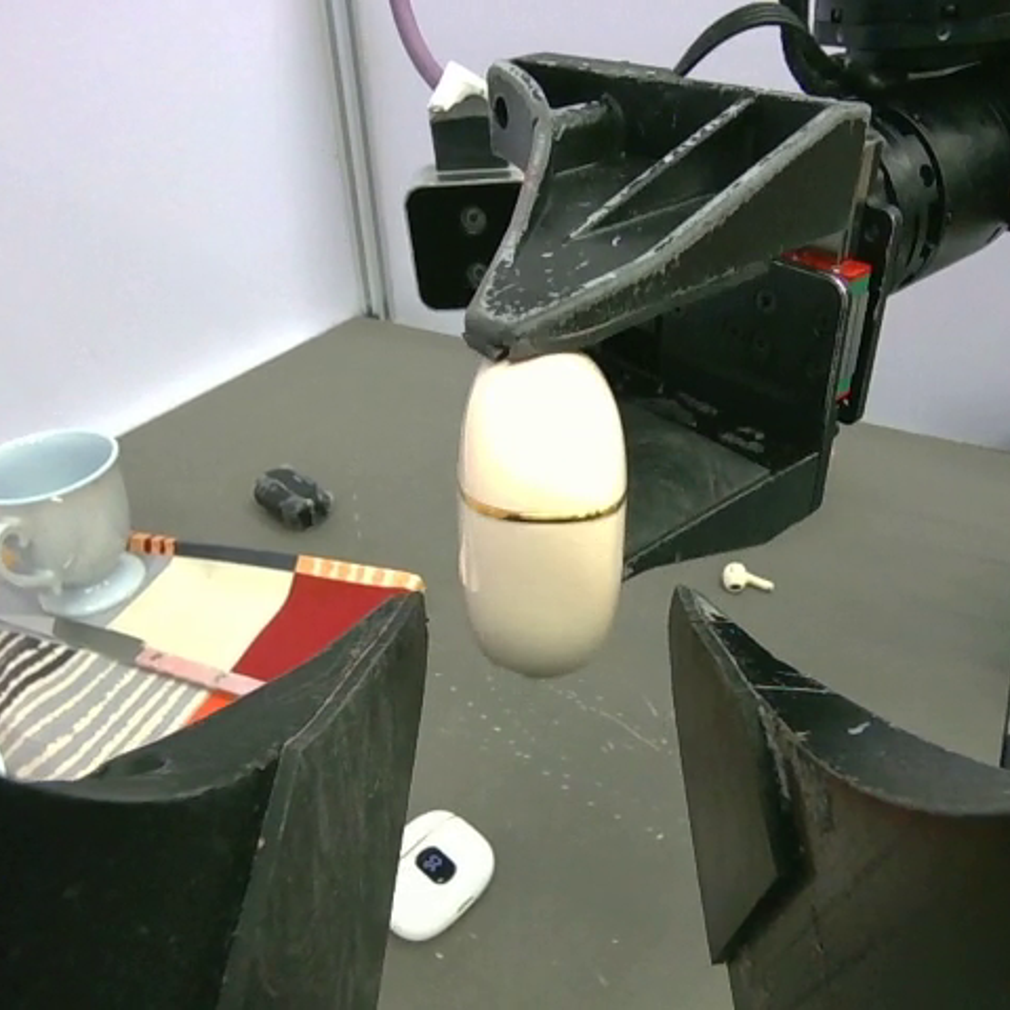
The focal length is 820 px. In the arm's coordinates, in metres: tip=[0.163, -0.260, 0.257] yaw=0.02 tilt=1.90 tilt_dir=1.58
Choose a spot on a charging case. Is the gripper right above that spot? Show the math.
Charging case: pixel (447, 867)
Going straight down, the gripper lands at: (544, 612)
Gap right in the picture: about -0.051 m
Gap up in the picture: about 0.099 m (measured parallel to the ground, though from here the point appears below the landing spot)
Picture right, in the arm's axes = (cos(yaw), sin(yaw)) = (cos(0.02), sin(0.02)) = (1.000, 0.020)
Picture up, in the arm's axes = (-sin(yaw), cos(yaw)) = (-0.020, 1.000)
Move = gap right * picture right + gap up * picture up = -0.051 * (1.000, 0.020) + 0.099 * (-0.020, 1.000) = (-0.053, 0.098) m
Target = tip + move = (0.163, -0.260) + (-0.053, 0.098) = (0.110, -0.162) m
Distance to move = sqrt((-0.053)^2 + 0.098^2) = 0.111 m
Lined up (within 0.02 m)? 0.111 >= 0.02, so no
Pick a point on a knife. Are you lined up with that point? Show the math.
Knife: pixel (118, 647)
Going straight down, the gripper lands at: (544, 612)
Gap right in the picture: about -0.266 m
Gap up in the picture: about 0.252 m (measured parallel to the ground, though from here the point appears below the landing spot)
Picture right, in the arm's axes = (cos(yaw), sin(yaw)) = (cos(0.02), sin(0.02)) = (1.000, 0.020)
Picture up, in the arm's axes = (-sin(yaw), cos(yaw)) = (-0.020, 1.000)
Move = gap right * picture right + gap up * picture up = -0.266 * (1.000, 0.020) + 0.252 * (-0.020, 1.000) = (-0.271, 0.247) m
Target = tip + move = (0.163, -0.260) + (-0.271, 0.247) = (-0.108, -0.013) m
Distance to move = sqrt((-0.271)^2 + 0.247^2) = 0.367 m
Lined up (within 0.02 m)? 0.367 >= 0.02, so no
